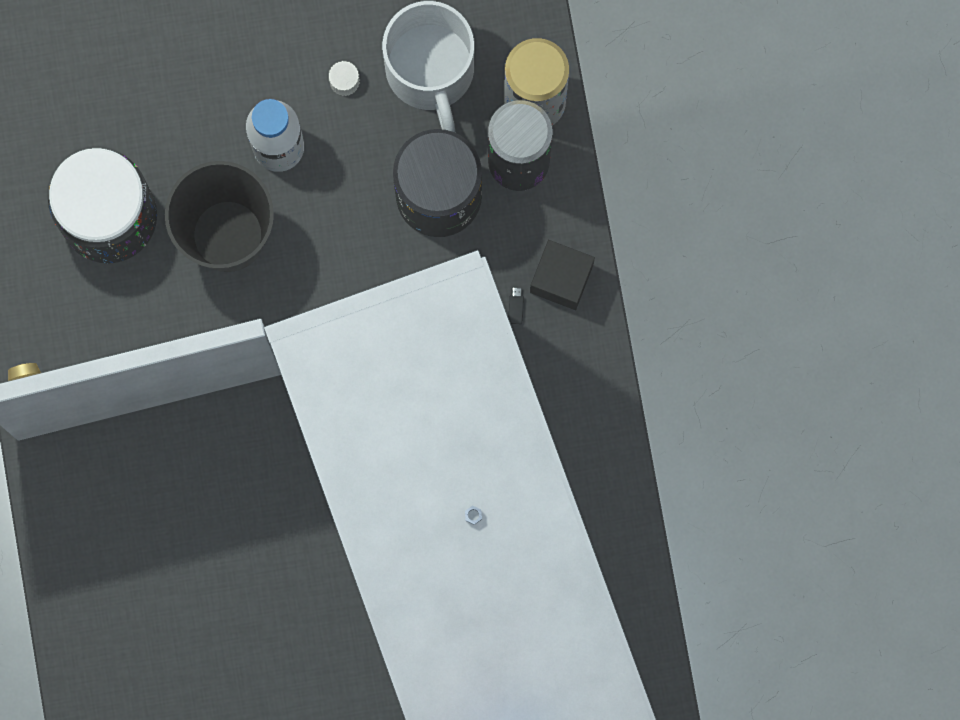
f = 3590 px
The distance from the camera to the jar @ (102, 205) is 2.98 m.
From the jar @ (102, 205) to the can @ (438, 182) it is 0.28 m.
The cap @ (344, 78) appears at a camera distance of 3.08 m.
